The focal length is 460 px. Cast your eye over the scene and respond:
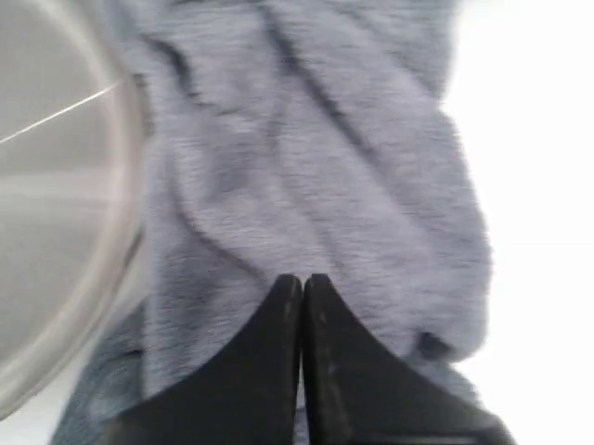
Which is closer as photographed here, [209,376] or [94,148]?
[209,376]

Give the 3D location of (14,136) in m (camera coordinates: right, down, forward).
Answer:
(-0.141, -0.034, 0.231)

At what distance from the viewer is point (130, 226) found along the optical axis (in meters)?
0.22

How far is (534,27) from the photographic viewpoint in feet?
0.72

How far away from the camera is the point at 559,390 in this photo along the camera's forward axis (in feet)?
0.69

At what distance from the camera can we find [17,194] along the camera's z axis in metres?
0.23

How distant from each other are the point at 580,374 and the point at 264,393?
0.20 metres

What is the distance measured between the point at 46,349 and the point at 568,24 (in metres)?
0.29

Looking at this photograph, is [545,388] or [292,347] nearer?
[292,347]

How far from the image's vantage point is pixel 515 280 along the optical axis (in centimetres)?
21.4

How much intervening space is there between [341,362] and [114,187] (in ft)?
0.59

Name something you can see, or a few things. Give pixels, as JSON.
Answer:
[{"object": "towel", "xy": [316, 158]}]

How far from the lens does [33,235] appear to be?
227mm

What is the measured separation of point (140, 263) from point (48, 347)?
5.8cm

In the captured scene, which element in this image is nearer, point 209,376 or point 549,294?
point 209,376

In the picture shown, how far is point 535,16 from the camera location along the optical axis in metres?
0.22

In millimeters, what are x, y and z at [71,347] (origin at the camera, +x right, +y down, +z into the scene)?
(-108, 69, 222)

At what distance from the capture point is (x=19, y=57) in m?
0.23
